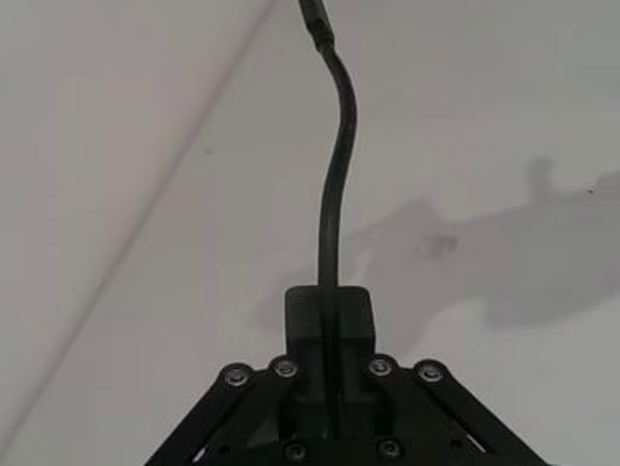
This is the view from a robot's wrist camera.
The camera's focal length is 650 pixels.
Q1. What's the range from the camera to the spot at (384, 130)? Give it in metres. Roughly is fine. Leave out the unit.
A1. 0.52

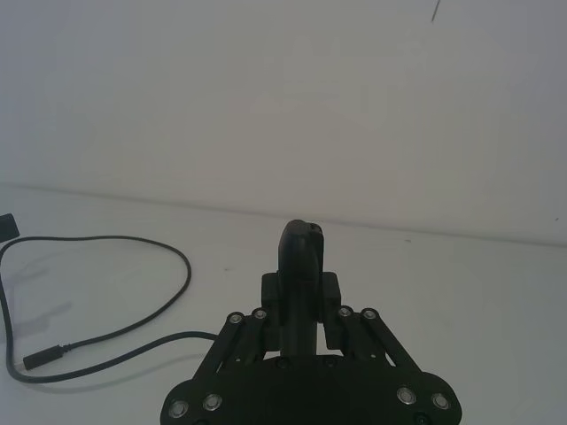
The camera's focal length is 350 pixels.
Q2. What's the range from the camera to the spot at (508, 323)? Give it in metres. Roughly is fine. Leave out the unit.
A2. 0.37

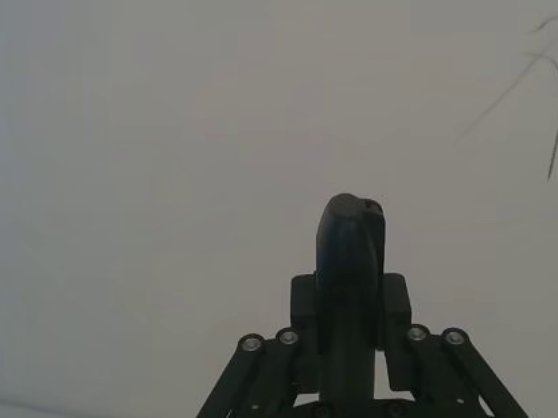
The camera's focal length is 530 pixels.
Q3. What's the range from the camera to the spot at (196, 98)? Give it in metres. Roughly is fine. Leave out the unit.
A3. 0.51

